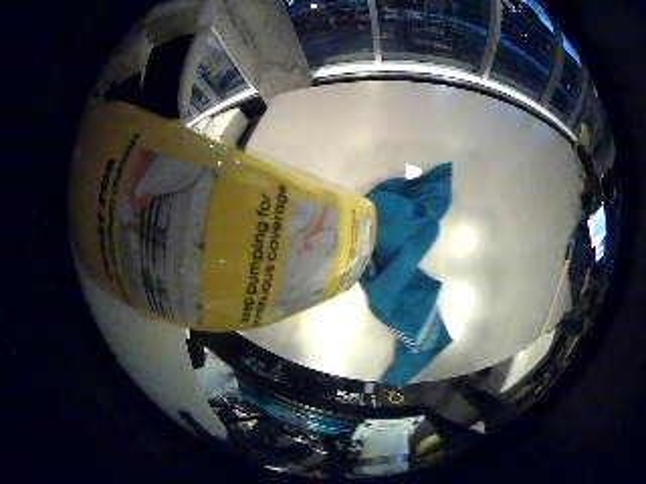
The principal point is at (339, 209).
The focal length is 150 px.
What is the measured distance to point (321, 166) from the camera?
0.41 m

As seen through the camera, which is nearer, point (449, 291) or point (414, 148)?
point (449, 291)

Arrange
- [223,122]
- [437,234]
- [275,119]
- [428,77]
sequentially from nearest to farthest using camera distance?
1. [437,234]
2. [275,119]
3. [428,77]
4. [223,122]

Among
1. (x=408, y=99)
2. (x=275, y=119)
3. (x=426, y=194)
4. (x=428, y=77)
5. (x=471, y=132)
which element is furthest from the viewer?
(x=428, y=77)

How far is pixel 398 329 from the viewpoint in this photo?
7.14 inches

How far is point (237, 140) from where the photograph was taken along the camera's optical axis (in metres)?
1.48

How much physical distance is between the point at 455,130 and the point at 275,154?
57.9cm

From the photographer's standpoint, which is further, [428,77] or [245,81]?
[245,81]

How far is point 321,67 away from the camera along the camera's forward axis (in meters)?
1.45

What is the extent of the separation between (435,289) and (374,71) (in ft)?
5.84

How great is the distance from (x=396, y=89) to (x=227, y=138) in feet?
5.79

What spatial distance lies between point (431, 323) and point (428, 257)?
5.29 inches

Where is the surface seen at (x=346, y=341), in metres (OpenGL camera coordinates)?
(0.006, -0.291, -0.244)

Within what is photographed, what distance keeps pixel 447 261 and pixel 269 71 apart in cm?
170.2

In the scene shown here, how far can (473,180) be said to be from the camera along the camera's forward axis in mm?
313

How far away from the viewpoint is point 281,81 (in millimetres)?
1110

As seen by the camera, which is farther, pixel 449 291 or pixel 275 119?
pixel 275 119

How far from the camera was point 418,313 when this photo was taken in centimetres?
19.8

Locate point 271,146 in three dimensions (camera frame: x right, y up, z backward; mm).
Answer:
(-250, 195, -481)

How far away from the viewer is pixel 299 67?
108.2 centimetres

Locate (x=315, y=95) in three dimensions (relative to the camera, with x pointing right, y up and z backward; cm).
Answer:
(-11.4, 44.4, -54.8)

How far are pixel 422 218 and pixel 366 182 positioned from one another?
0.17 metres

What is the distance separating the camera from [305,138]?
45.9 centimetres
